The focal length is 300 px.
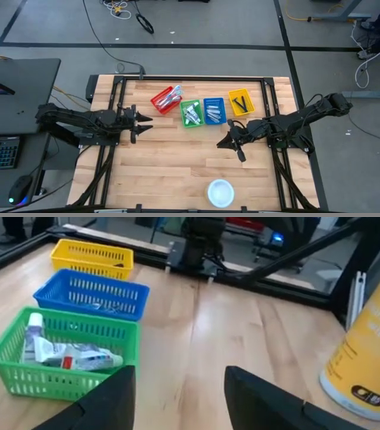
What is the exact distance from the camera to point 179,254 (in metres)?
0.757

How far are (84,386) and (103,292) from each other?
0.749ft

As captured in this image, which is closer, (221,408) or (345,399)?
(221,408)

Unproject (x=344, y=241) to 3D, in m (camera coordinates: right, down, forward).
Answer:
(0.326, -0.174, 0.669)

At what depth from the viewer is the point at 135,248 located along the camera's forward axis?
0.770 meters

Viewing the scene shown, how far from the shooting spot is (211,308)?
610 mm

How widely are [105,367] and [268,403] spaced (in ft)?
0.996

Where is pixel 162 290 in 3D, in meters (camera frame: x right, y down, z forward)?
(-0.061, -0.069, 0.626)

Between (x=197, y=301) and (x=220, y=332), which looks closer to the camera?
(x=220, y=332)

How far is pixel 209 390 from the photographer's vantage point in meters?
0.399

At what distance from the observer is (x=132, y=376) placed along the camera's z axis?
0.318ft

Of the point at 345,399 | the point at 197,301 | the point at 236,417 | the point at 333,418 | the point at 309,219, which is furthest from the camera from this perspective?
the point at 197,301

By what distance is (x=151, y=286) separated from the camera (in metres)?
0.631

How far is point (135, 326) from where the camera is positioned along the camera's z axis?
385 mm

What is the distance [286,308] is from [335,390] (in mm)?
289

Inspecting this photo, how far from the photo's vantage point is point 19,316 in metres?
0.334

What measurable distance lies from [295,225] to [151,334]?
256mm

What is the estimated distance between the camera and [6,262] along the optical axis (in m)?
0.552

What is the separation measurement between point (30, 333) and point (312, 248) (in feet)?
1.987

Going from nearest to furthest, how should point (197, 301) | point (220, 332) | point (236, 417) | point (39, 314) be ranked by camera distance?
point (236, 417), point (39, 314), point (220, 332), point (197, 301)

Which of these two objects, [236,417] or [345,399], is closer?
[236,417]

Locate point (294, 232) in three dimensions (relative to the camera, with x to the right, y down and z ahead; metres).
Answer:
(0.124, -0.109, 0.372)

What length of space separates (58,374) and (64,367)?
25mm
